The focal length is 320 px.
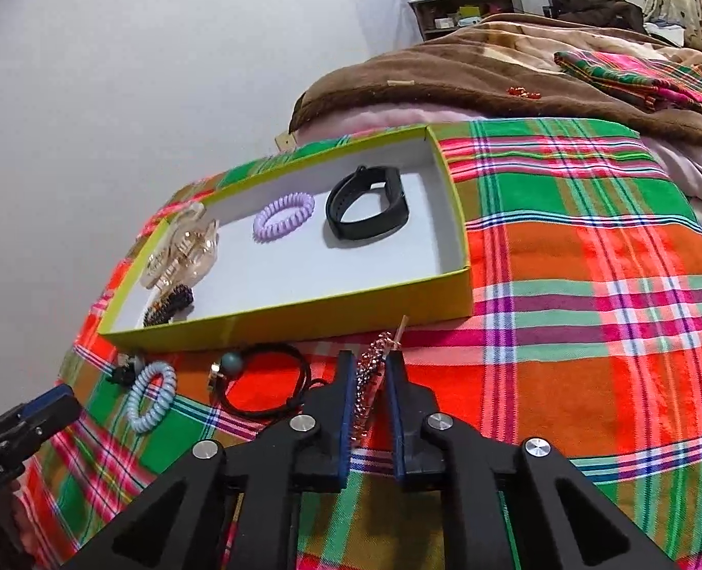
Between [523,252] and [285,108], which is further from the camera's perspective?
[285,108]

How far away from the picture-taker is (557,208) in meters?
0.16

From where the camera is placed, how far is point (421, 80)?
0.37 meters

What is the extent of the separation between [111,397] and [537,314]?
29.5 centimetres

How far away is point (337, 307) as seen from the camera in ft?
0.44

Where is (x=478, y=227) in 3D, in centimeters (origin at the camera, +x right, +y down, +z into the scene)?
(7.3, -3.3, 17.1)

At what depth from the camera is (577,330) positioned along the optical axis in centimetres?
11.0

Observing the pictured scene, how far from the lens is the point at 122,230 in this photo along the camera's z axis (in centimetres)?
74.4

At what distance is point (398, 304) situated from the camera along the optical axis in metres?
0.13

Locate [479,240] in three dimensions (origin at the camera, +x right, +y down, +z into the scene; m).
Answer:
(0.071, -0.025, 0.164)

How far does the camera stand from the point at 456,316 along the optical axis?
0.14 metres

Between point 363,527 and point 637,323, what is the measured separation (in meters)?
0.14

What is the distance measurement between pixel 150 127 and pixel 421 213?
0.94 meters

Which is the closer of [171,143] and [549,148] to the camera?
[549,148]

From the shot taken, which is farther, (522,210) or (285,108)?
(285,108)

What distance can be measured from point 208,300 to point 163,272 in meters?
0.05

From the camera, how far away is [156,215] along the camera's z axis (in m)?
0.41

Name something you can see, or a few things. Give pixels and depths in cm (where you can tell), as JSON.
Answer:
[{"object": "plaid cloth", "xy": [601, 266], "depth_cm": 12.3}, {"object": "pink beaded strand", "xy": [370, 374]}, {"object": "brown blanket", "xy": [472, 71], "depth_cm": 39.1}, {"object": "yellow-green box", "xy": [318, 317], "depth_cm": 14.2}]
